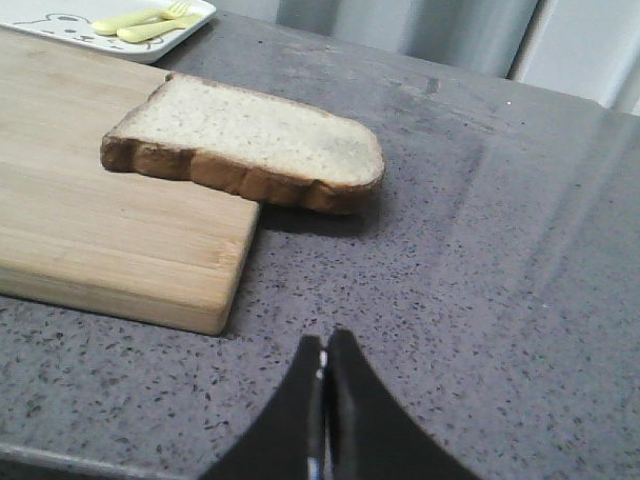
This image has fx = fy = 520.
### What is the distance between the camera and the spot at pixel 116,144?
Approximately 0.243 metres

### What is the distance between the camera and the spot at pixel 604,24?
Approximately 0.661 metres

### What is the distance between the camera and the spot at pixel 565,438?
Approximately 0.197 metres

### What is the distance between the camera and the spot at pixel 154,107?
Approximately 0.281 metres

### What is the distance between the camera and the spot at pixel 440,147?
Approximately 0.430 metres

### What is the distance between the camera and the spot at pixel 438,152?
Approximately 0.420 metres

